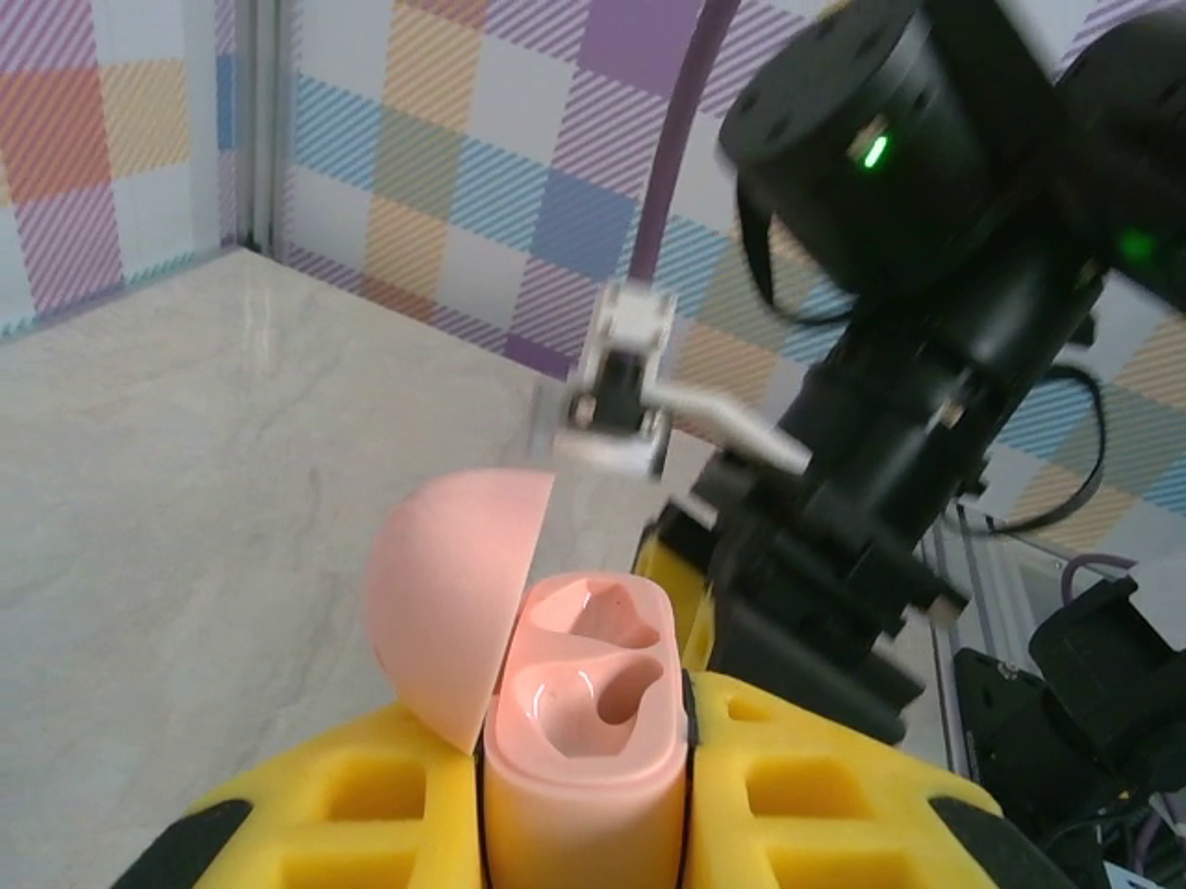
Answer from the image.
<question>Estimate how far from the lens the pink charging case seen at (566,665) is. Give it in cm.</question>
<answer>Around 7.8 centimeters.</answer>
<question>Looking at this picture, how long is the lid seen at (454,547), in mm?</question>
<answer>Around 26 millimeters.</answer>
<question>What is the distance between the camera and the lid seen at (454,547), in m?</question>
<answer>Around 0.070 meters.</answer>
